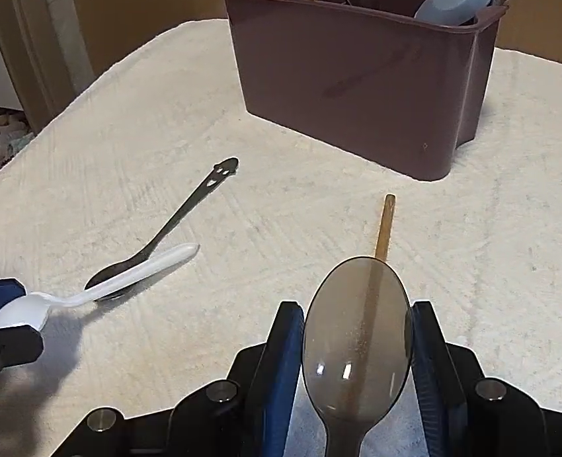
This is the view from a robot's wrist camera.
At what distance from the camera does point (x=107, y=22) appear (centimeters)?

64.1 cm

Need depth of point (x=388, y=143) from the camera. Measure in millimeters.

249 mm

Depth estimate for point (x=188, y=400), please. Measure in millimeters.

81 mm

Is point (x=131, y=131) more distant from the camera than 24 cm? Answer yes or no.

yes

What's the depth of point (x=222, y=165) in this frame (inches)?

11.1 in

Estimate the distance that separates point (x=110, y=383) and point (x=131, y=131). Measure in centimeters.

22.4 cm

